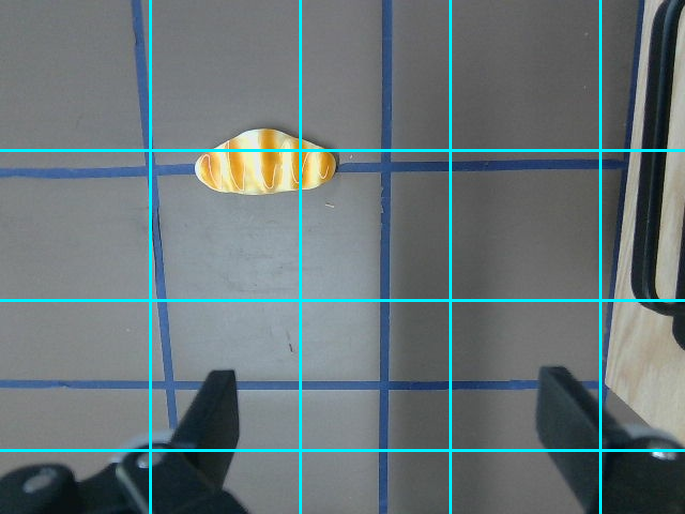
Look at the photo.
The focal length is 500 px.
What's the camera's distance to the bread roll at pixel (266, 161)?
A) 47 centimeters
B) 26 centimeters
A)
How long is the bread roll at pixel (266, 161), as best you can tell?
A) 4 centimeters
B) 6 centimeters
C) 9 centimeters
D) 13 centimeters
D)
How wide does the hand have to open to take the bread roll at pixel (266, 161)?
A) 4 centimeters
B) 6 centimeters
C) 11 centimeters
B)
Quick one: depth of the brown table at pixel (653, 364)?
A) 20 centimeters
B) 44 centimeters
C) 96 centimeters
B)
